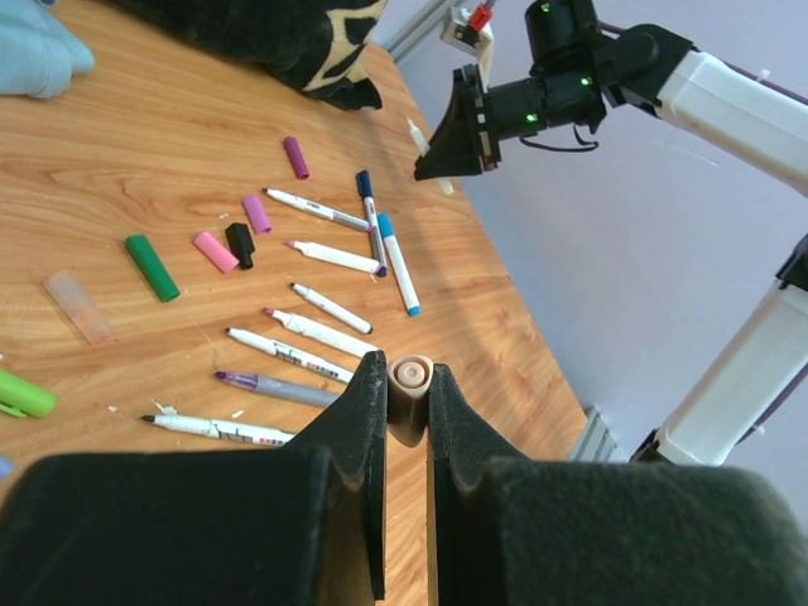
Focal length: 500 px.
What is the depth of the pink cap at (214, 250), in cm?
31.9
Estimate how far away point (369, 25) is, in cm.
49.0
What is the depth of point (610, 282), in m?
0.793
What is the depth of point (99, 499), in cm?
3.3
